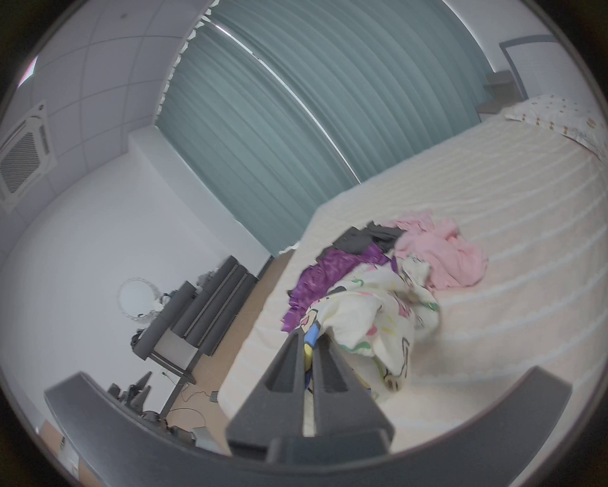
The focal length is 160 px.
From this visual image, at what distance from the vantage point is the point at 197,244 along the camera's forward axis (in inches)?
80.80

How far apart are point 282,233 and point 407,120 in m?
1.865

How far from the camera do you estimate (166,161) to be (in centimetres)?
168.3

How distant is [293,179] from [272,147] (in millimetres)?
392

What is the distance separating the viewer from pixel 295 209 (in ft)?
6.214

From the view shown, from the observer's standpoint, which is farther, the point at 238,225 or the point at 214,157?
the point at 238,225

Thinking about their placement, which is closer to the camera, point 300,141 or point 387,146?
point 387,146

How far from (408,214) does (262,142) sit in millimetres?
1542

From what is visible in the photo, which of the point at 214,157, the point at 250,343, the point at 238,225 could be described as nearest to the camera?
the point at 250,343

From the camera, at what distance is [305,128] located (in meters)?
1.269

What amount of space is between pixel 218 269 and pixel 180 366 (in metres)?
1.323

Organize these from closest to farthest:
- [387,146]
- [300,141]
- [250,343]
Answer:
[250,343]
[387,146]
[300,141]

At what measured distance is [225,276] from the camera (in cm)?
194.3

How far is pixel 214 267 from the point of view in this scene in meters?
2.140

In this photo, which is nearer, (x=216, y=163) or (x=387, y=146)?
(x=387, y=146)

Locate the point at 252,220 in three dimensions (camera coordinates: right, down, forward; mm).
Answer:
(-721, -322, 2236)

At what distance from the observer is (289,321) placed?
0.493 meters

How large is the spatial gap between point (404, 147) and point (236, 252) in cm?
224.6

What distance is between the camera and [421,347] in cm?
23.3

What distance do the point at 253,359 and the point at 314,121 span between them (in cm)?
165.1

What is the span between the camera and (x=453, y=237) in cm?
29.5

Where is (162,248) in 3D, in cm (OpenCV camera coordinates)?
(-182.0, 6.1, 170.1)

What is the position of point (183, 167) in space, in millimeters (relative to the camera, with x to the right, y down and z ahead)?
(-1697, -1075, 1862)
